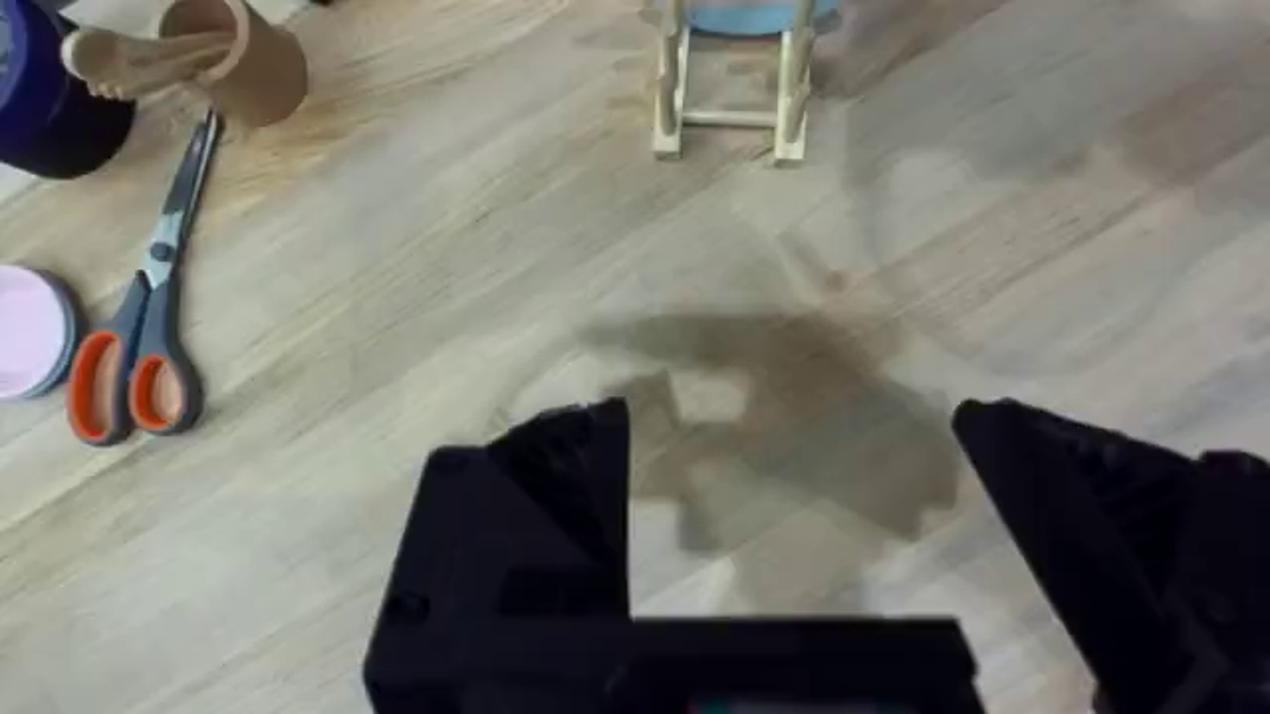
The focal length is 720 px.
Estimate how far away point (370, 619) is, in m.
0.414
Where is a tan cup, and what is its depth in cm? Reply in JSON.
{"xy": [253, 86], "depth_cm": 40.5}
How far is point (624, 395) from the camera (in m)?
0.410
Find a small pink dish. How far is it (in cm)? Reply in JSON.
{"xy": [36, 306], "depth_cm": 43.3}
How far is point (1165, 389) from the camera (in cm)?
37.8
